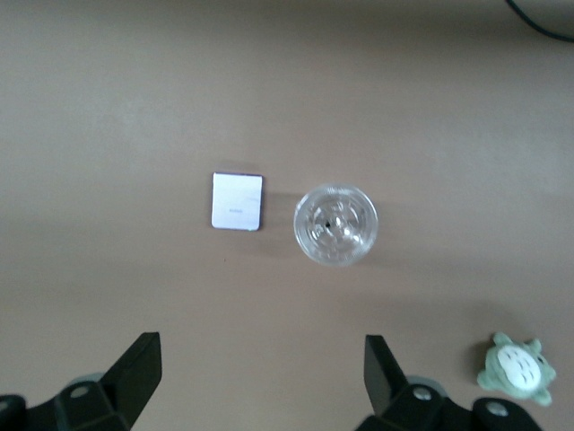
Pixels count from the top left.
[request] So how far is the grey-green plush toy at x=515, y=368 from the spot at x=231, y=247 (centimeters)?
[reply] About 46.4 centimetres
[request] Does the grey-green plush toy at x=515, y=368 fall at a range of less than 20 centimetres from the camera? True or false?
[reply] False
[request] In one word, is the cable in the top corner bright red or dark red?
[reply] Black
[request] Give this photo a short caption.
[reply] Objects on a plain beige surface
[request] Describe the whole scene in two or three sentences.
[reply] A clear round glass and a small white square item sit near the middle of a plain beige surface, with a pale green and white plush toy at the lower right. Two black gripper fingers reach in from the bottom edge. Part of a dark cable shows in the top right corner.
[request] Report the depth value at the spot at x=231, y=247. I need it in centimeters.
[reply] About 56.2 centimetres
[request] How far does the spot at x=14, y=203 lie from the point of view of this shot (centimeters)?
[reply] About 56.1 centimetres
